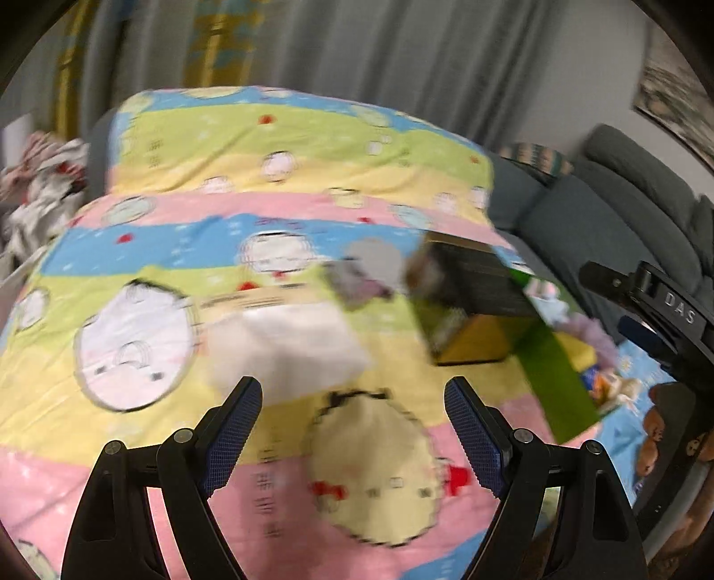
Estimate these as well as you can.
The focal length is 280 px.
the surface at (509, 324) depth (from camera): 26.1 cm.
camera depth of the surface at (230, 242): 35.0 cm.
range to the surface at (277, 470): 18.0 cm.
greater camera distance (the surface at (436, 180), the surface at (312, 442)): The surface at (436, 180).
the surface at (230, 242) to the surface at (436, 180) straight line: 52.3 cm.
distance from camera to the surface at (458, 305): 25.8 cm.
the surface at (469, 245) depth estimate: 33.1 cm.
